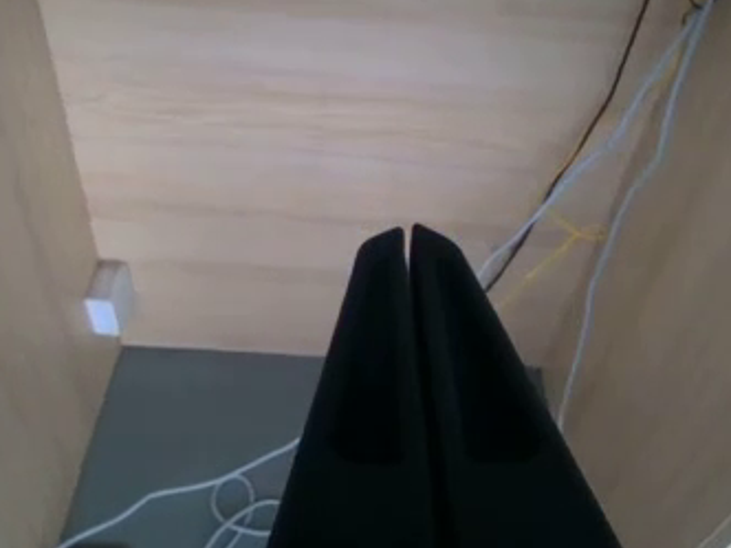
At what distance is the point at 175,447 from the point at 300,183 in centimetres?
45.5

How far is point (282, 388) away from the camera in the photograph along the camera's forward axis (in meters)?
1.20

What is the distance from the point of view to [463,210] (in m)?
1.03

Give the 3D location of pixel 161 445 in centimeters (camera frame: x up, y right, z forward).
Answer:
(-26.4, -31.0, 111.6)

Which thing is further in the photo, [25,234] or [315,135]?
[315,135]

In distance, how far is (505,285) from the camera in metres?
1.14

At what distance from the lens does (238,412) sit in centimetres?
116.6

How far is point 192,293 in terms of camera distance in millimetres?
1145

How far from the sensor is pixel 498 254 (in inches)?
42.19

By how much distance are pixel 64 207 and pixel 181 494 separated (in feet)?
1.46

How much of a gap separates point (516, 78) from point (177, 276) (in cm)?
57.5

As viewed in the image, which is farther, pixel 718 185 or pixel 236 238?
pixel 236 238

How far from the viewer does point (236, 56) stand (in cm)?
85.6

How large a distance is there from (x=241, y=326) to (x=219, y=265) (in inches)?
5.74

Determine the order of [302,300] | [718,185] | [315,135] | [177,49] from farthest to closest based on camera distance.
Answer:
[302,300]
[315,135]
[177,49]
[718,185]

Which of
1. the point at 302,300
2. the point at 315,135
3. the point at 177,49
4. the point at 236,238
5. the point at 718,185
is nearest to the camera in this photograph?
the point at 718,185

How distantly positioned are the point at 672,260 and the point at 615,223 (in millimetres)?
157

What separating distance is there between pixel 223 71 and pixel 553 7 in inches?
15.05

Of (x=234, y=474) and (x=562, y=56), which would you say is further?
(x=234, y=474)

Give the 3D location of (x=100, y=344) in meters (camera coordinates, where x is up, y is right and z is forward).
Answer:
(-0.110, -0.404, 1.116)

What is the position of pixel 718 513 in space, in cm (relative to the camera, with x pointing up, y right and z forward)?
(-23.7, 34.8, 72.7)

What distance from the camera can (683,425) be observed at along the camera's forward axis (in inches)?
31.22

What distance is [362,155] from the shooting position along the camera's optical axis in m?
0.96
